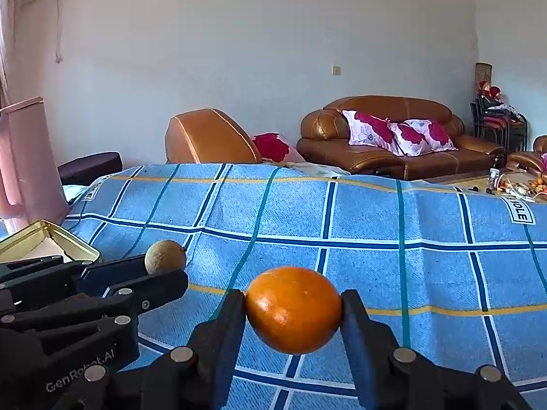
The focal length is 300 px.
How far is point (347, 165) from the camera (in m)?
2.049
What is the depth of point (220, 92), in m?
2.310
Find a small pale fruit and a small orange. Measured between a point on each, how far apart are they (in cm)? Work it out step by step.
Small pale fruit: pixel (166, 255), depth ≈ 16.9 cm
Small orange: pixel (293, 306), depth ≈ 9.8 cm
Difference across the image ≈ 7.6 cm
Depth difference = 16.9 - 9.8 = 7.1 cm
Straight-line distance = sqrt(difference across the image^2 + depth difference^2) = sqrt(7.6^2 + 7.1^2) = 10.4 cm
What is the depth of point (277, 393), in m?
0.167
